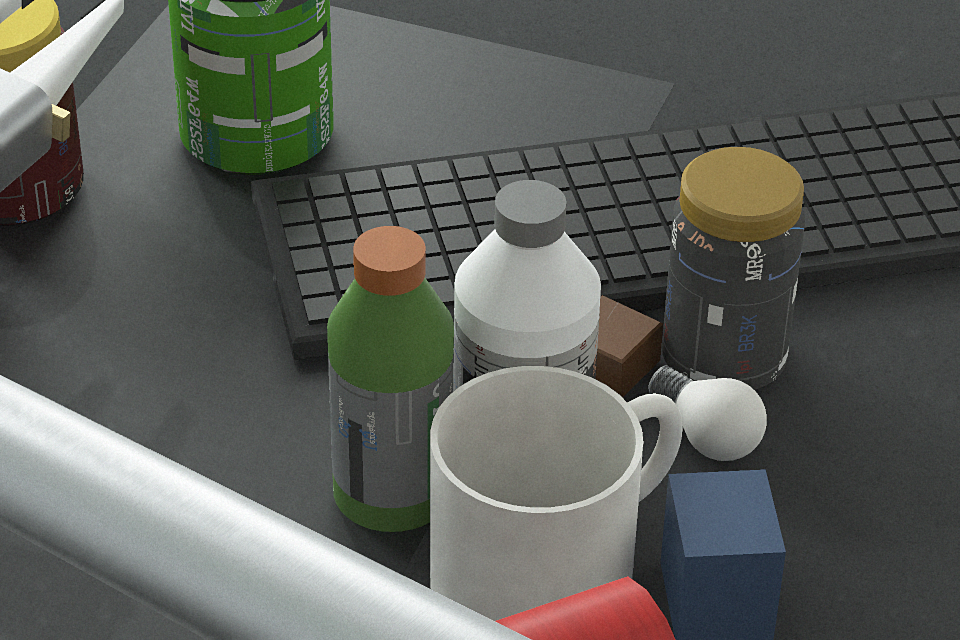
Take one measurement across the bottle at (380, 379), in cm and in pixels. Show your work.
Actual span ≈ 5.3 cm
Endpoints: (329, 379), (453, 379)
Span in pixels = 453 - 329 = 124 px
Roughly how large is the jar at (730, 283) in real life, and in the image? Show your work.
Actual span ≈ 10.9 cm
Endpoints: (718, 378), (748, 148)
Span in pixels = sqrt((748 - 718)^2 + (378 - 148)^2) = 232 px
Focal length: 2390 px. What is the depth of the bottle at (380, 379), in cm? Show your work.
Distance = focal length * actual span / span in pixels = 2390 * 5.3 / 124 = 102.2 cm
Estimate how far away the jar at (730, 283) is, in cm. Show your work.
Distance = focal length * actual span / span in pixels = 2390 * 10.9 / 232 = 112.3 cm
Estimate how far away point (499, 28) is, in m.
1.37
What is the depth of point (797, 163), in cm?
124.6
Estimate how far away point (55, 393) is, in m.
1.13
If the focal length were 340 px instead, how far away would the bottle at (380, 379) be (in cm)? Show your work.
Distance = focal length * actual span / span in pixels = 340 * 5.3 / 124 = 14.5 cm
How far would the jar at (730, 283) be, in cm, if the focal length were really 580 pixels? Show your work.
Distance = focal length * actual span / span in pixels = 580 * 10.9 / 232 = 27.2 cm
